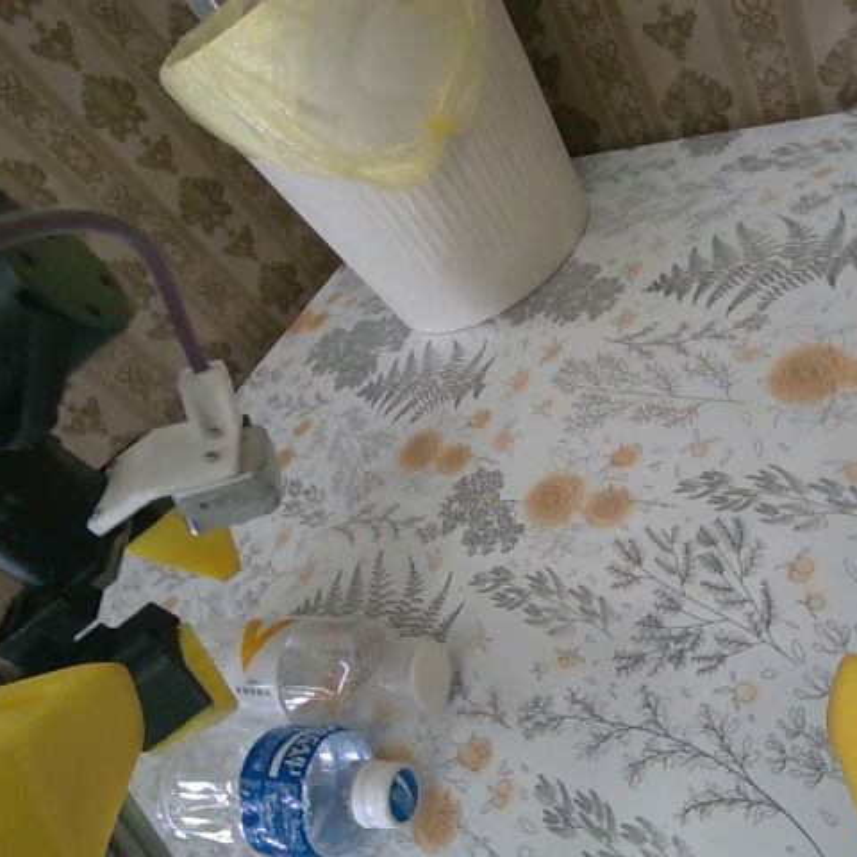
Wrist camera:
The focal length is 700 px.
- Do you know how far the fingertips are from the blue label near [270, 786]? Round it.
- Around 12 inches
